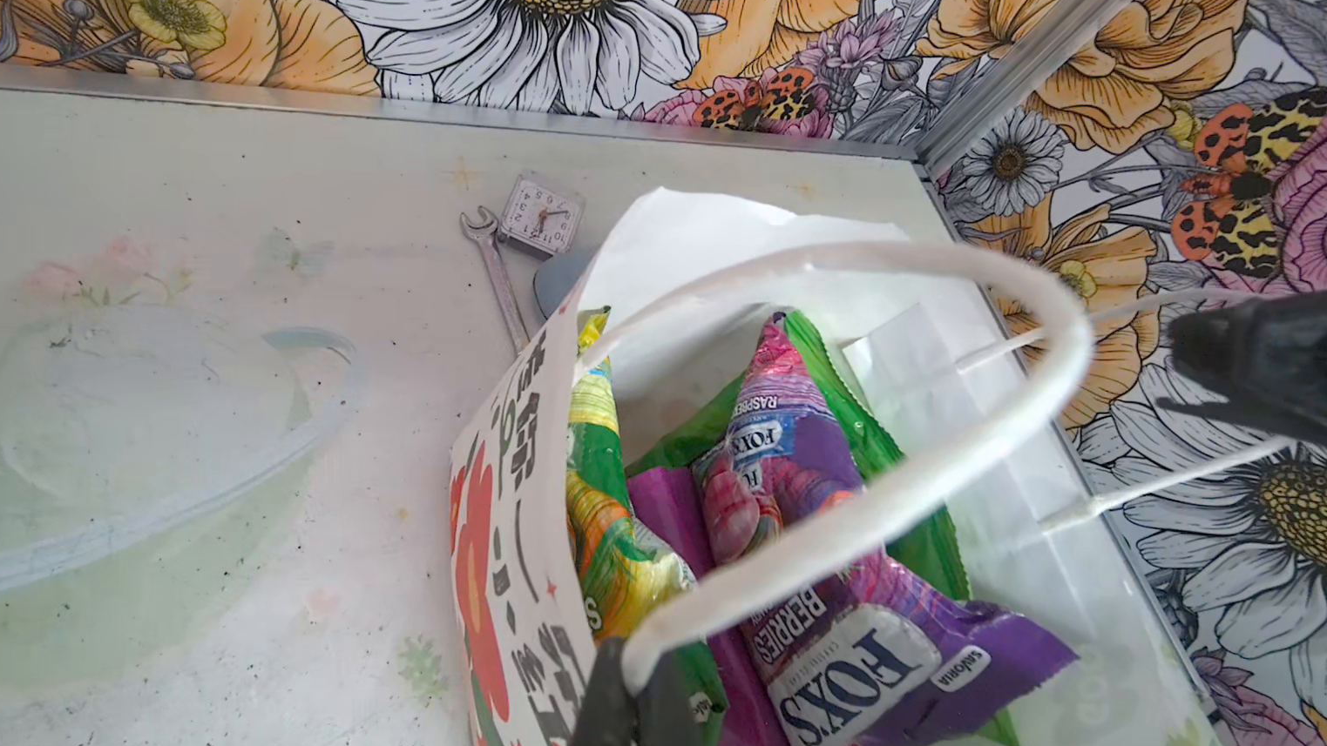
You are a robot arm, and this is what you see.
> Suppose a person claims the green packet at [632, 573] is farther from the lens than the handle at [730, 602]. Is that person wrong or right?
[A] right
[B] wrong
A
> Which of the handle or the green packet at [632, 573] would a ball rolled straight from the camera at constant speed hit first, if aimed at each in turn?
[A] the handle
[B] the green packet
A
